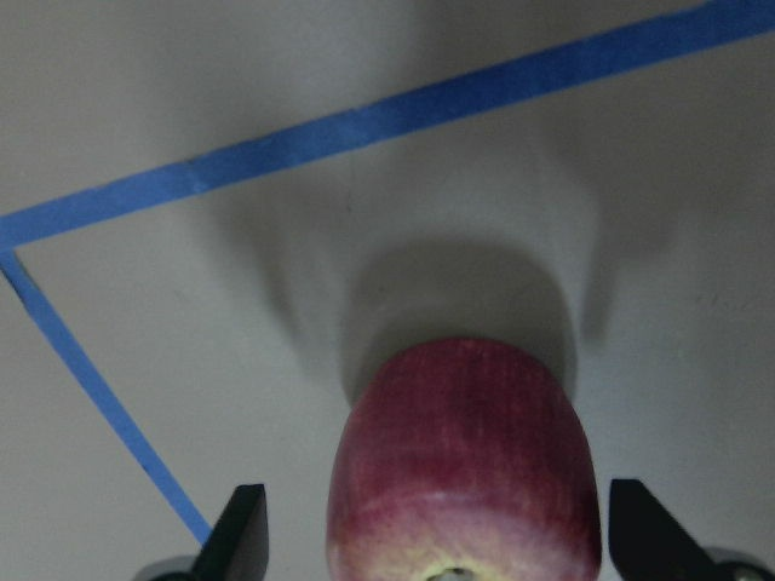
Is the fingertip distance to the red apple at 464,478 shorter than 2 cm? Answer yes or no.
No.

